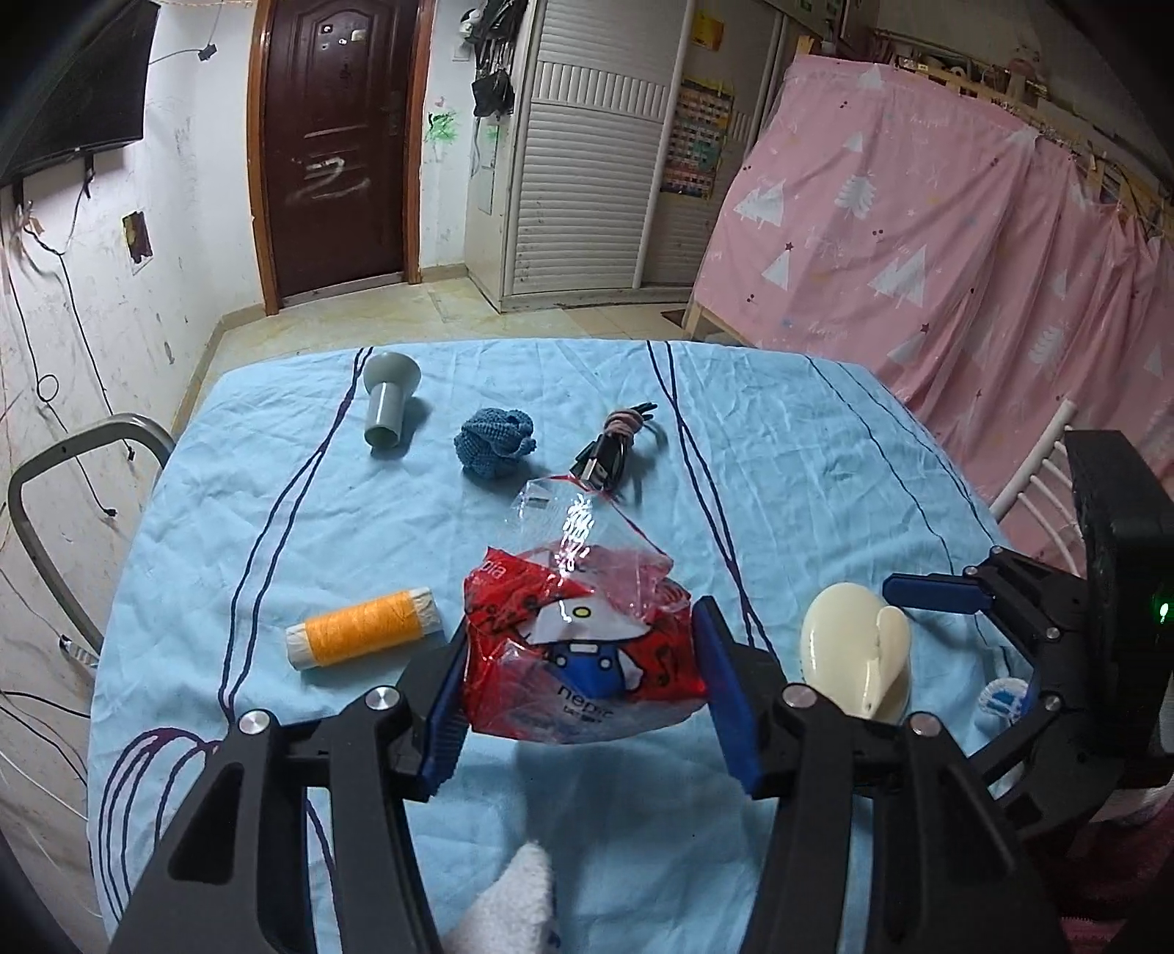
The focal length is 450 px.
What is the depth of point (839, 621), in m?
0.17
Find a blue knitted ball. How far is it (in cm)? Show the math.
Pixel: (495, 439)
Edge pixels: (468, 469), (522, 412)
Size in the image = √((522 - 468)² + (469 - 412)²) = 79 px
Physical size ≈ 3.6 cm
Depth = focal length × physical size / size in the image = 450 × 3.6 / 79 = 20.5 cm
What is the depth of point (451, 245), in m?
2.21
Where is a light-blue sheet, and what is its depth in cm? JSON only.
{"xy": [833, 488], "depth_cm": 24.9}
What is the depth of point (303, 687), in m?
0.12
